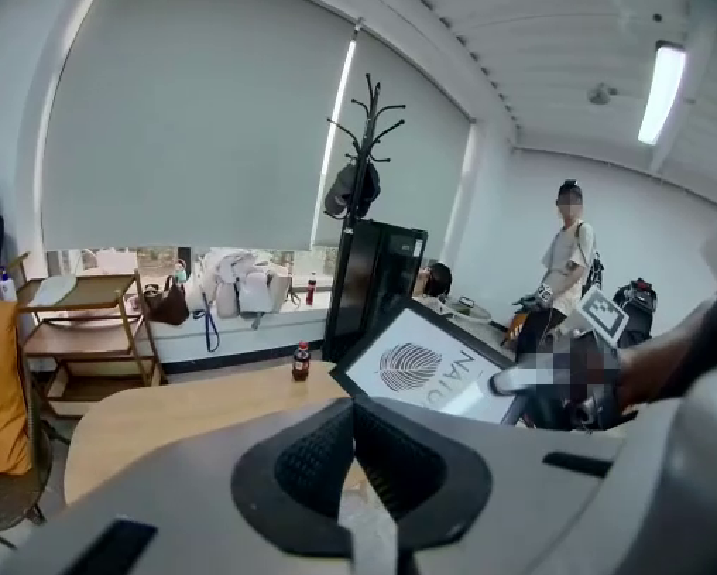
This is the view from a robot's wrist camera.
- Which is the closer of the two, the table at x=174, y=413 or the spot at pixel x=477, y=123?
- the table at x=174, y=413
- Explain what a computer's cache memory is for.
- Cache memory keeps frequently used data close to the processor so it can be reached faster.
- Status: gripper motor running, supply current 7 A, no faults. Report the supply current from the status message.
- The supply current is 7 A.
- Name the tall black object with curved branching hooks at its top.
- A coat rack
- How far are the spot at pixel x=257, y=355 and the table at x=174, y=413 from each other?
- around 3.0 ft
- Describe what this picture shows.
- A gripper's view of a white room with a wooden table, a bottle of dark drink, a framed leaf print, a shelf cart, bags on a windowsill and a person standing in the background.
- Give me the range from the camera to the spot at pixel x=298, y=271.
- around 5.5 ft
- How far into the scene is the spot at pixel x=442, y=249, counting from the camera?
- around 8.4 ft
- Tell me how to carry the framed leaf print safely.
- Hold the frame's edges with both hands
